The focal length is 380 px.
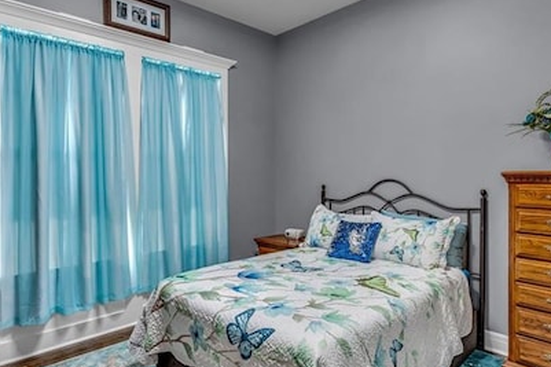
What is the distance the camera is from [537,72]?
2.65 metres

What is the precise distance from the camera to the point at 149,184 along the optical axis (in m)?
3.27

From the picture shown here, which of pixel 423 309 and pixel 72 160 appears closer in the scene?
pixel 423 309

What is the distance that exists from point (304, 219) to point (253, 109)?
1366 mm

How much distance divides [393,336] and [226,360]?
82cm

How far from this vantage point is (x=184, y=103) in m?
3.56

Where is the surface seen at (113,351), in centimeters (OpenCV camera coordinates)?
(-119, 122, 274)

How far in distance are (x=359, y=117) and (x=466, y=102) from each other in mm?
963

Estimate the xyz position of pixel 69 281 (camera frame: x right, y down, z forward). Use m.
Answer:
(-1.55, 0.73, 2.78)

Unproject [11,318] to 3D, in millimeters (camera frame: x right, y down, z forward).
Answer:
(-1813, 919, 2532)

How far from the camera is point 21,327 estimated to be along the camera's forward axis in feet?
8.55

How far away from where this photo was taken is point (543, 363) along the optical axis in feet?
7.50

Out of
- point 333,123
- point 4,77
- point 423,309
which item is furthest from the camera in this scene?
point 333,123

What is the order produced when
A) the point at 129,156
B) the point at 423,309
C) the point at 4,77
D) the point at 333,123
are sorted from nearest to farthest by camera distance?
the point at 423,309 < the point at 4,77 < the point at 129,156 < the point at 333,123

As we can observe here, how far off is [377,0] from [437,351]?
294 cm

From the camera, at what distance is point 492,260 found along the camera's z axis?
2856 mm

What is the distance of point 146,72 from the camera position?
3254 mm

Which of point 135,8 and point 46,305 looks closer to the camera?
point 46,305

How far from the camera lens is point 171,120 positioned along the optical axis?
3.41m

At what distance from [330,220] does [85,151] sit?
82.0 inches

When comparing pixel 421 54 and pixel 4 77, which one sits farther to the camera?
pixel 421 54

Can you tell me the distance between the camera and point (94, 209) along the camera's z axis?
2.91 meters

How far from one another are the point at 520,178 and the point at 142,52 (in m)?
3.00
